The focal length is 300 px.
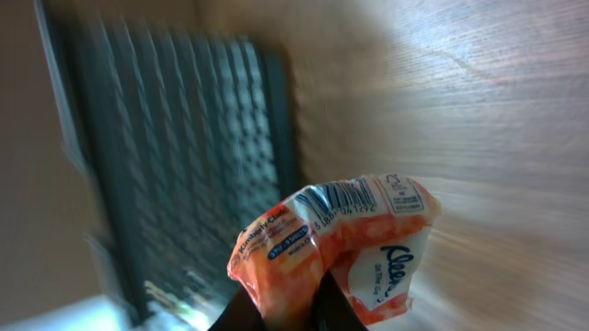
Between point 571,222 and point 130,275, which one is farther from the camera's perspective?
point 130,275

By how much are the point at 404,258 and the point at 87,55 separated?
1.127 ft

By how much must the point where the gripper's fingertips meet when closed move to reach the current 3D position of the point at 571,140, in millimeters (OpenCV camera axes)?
(183, -51, 98)

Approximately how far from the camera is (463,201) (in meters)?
0.263

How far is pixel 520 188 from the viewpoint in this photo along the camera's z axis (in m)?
0.223

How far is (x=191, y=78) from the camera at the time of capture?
0.367 meters

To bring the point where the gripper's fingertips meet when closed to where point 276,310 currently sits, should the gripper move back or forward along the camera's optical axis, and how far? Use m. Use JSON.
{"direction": "back", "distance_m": 0.026}

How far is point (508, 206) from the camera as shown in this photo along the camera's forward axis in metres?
0.233

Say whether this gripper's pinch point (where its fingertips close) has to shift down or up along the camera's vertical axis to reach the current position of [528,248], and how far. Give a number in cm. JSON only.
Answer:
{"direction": "down", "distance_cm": 3.0}

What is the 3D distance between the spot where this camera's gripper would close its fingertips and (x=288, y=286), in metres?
0.026

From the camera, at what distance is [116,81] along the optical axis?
12.44 inches

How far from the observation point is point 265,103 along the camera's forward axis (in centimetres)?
43.1

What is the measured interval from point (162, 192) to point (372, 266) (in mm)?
312

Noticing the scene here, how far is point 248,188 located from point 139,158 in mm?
149

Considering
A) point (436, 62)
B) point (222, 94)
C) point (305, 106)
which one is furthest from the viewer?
point (305, 106)

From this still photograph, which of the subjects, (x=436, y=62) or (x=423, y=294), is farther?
(x=423, y=294)

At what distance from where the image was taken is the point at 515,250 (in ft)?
0.771

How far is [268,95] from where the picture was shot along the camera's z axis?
43.9 cm

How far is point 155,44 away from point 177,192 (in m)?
0.176

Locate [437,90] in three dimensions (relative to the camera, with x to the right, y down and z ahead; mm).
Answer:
(128, -65, 261)

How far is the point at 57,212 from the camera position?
0.607 meters

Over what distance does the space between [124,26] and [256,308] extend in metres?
0.379

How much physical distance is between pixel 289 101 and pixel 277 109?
24 millimetres

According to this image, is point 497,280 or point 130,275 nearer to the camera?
point 497,280

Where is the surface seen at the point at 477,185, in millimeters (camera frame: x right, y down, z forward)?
(156, 18, 250)

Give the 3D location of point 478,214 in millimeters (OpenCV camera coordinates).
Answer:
(160, 43, 254)

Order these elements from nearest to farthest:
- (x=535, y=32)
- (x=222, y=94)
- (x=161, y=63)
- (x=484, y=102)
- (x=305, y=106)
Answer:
(x=535, y=32)
(x=484, y=102)
(x=161, y=63)
(x=222, y=94)
(x=305, y=106)
